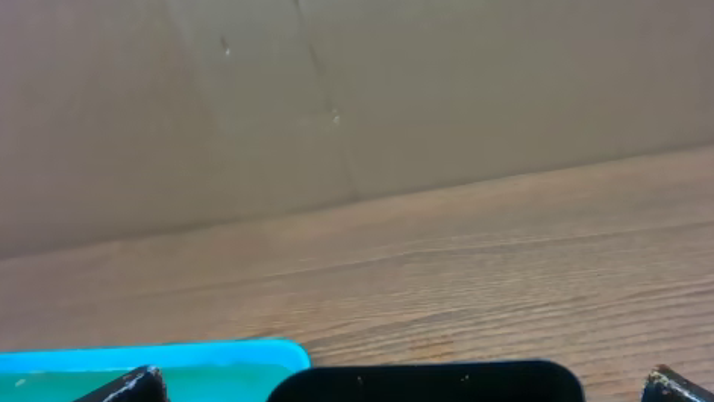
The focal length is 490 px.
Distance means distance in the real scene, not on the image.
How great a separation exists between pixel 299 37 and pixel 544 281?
38.3 centimetres

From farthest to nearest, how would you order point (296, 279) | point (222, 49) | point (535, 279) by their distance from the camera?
point (222, 49) → point (296, 279) → point (535, 279)

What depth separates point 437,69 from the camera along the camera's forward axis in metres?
0.564

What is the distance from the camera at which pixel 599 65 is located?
0.526m

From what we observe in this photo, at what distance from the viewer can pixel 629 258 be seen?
1.307 ft

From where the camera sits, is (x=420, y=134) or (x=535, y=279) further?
(x=420, y=134)

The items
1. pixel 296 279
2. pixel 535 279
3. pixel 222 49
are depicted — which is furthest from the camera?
pixel 222 49

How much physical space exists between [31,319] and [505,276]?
557mm

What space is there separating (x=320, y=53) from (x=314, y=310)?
0.299m

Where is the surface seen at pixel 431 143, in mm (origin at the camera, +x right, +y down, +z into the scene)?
(93, -71, 606)

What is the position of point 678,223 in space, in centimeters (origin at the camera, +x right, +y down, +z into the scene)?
(29.3, 2.0, 42.1)

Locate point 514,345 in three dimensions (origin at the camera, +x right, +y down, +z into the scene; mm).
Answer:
(115, 105, 348)

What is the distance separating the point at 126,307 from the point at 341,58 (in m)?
0.374

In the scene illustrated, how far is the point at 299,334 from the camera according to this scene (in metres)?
0.435

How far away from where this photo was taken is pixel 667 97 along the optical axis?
1.728 ft

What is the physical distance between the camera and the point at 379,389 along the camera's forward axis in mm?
308

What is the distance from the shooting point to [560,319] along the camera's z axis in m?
0.357

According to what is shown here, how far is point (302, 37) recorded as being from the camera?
57.8cm

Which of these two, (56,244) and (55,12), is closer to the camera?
(55,12)

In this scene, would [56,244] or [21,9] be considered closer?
[21,9]

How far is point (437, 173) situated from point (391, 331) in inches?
10.77

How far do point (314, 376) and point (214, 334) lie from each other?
0.187 meters

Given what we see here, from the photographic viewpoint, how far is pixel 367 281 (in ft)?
1.583
